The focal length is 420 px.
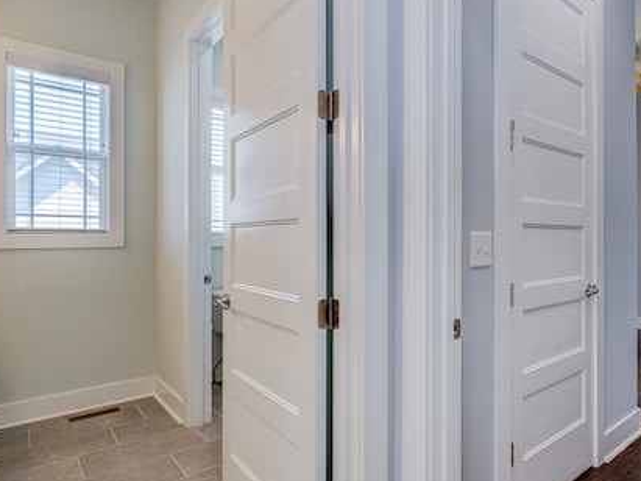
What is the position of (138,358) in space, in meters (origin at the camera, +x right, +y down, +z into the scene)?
(-1.29, 0.86, 3.26)

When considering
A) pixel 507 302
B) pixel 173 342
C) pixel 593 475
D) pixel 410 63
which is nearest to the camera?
pixel 410 63

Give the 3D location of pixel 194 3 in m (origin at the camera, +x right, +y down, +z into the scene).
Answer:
(-0.73, -1.41, 2.71)

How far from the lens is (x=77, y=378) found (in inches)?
121

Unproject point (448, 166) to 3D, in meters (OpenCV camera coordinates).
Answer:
(0.37, -0.21, 1.18)

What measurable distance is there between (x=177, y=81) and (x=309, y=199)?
6.79ft

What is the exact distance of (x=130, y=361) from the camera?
3.24 meters

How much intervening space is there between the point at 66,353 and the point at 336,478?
8.18 feet

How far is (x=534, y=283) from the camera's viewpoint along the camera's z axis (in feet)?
5.27

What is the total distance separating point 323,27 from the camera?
126 centimetres

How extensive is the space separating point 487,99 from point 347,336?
94cm

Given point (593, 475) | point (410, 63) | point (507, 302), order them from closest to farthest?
point (410, 63), point (507, 302), point (593, 475)

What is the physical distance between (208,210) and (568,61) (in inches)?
84.6

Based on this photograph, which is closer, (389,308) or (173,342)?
(389,308)

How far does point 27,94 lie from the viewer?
2.97 meters

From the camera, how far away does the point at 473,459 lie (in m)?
1.34

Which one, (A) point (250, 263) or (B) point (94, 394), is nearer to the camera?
(A) point (250, 263)

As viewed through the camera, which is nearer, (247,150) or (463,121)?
(463,121)

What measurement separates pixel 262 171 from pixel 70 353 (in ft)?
7.52

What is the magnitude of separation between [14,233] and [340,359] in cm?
260

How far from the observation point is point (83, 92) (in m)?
3.11

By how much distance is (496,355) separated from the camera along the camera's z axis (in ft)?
4.67

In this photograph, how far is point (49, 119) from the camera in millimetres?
3026
